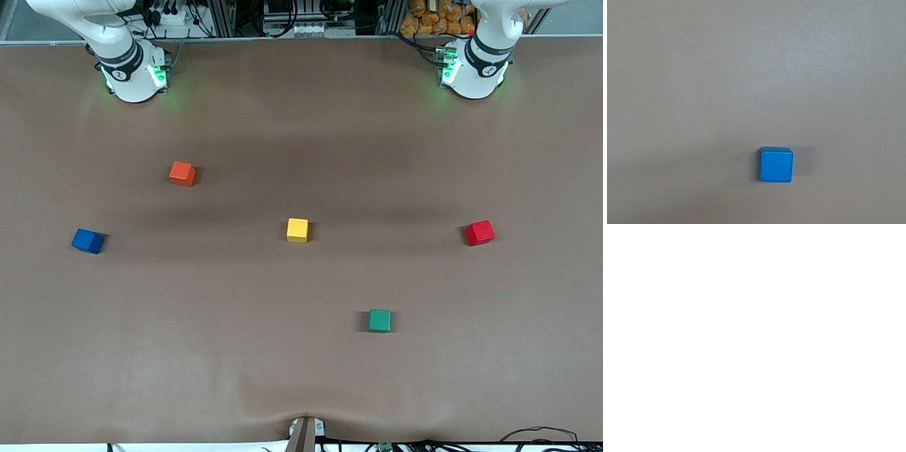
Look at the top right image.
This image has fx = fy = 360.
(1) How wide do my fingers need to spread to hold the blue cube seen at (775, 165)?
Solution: 5.6 centimetres or so.
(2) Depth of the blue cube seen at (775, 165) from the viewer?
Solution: 56.2 centimetres or so.
